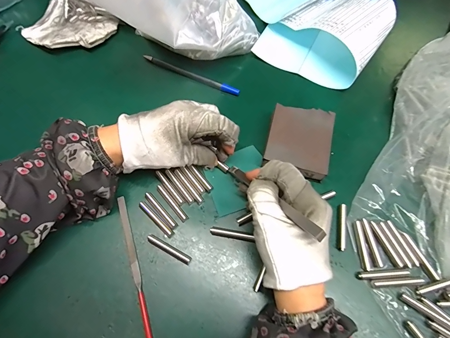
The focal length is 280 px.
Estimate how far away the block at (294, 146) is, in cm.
31.5
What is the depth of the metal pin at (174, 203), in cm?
29.5
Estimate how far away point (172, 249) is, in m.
0.270
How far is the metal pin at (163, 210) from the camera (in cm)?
29.1
